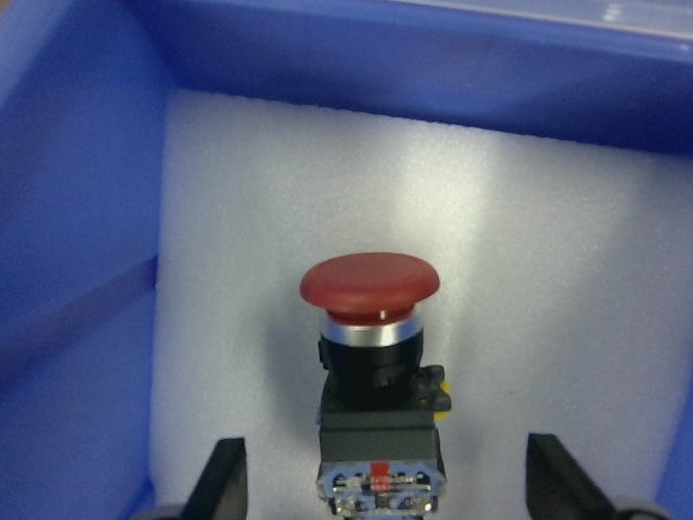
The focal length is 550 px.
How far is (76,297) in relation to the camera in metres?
0.133

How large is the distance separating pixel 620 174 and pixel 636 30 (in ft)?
0.176

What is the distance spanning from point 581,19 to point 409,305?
81 mm

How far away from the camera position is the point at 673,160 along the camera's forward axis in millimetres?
166

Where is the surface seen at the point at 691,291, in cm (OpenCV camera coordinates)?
(10.7, 1.0, 17.2)

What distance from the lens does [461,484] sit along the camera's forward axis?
19.1 centimetres

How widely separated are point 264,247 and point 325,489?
0.075 m

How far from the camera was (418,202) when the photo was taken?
172 millimetres

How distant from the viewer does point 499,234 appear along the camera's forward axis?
17.3 centimetres

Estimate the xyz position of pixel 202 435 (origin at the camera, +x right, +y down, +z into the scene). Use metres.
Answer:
(-0.050, 0.061, 0.192)

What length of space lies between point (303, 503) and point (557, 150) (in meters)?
0.146

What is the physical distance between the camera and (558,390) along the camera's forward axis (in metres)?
0.182

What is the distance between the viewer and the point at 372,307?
0.147 m

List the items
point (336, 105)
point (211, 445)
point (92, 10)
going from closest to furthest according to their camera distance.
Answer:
1. point (92, 10)
2. point (336, 105)
3. point (211, 445)

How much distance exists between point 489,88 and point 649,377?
0.106 metres

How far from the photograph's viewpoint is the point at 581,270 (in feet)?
0.569

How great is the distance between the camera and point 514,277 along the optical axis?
0.574 feet

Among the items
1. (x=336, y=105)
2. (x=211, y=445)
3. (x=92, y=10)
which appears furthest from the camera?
(x=211, y=445)

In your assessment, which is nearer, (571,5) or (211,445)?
(571,5)

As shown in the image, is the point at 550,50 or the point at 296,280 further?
the point at 296,280

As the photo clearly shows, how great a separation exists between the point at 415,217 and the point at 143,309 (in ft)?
0.293

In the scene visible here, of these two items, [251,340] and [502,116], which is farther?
[251,340]

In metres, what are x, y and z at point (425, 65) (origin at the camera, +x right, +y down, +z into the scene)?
(0.020, -0.050, 0.142)
